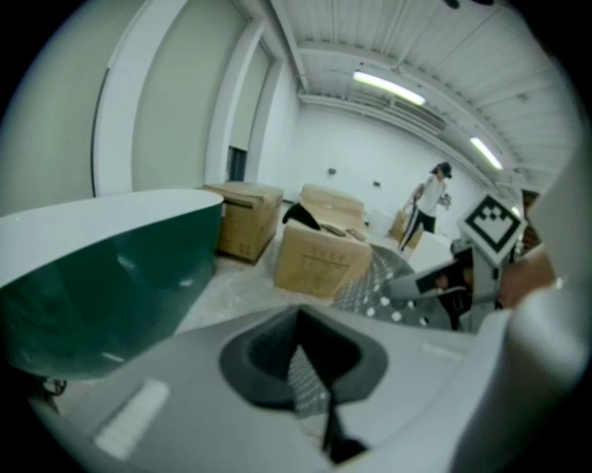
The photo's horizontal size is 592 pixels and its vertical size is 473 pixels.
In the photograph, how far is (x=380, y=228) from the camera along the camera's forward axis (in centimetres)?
272.2

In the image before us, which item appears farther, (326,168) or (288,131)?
(326,168)

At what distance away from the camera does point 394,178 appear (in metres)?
2.763

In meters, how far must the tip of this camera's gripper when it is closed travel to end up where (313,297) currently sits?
0.864

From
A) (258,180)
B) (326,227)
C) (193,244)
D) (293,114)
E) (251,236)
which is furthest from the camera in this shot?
(293,114)

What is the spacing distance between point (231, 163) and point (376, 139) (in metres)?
3.107

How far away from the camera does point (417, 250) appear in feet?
4.275

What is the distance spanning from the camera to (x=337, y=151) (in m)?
2.819

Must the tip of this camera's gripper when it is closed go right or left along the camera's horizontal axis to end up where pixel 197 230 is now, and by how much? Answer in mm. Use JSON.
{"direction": "left", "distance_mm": 420}

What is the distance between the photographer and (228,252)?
1.031 metres

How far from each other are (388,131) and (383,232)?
7.795 feet

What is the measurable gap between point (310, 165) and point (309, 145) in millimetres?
481

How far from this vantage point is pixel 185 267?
0.482 meters

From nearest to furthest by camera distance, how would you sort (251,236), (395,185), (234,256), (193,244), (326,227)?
(193,244), (326,227), (251,236), (234,256), (395,185)

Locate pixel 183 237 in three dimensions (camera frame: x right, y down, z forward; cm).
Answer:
(-41.1, -0.1, 42.3)

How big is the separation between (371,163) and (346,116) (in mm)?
1220

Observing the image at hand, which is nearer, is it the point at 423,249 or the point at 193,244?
the point at 193,244

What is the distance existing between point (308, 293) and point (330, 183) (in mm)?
2858

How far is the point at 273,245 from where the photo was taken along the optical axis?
1.407 m

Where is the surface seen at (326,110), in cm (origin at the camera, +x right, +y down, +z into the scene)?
(66.4, -294.1, 249.3)

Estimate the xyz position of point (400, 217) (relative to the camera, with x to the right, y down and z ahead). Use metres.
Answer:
(2.477, -0.495, 2.858)

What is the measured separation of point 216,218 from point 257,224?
27.6cm

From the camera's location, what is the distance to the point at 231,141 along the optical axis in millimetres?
1424

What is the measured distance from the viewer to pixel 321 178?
3.105m

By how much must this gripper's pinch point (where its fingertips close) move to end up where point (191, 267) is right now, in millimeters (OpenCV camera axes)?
(-480, 77, 417)

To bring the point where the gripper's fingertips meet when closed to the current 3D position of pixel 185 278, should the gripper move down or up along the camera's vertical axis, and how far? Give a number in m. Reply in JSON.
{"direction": "down", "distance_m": 0.122}

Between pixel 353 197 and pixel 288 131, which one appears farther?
pixel 288 131
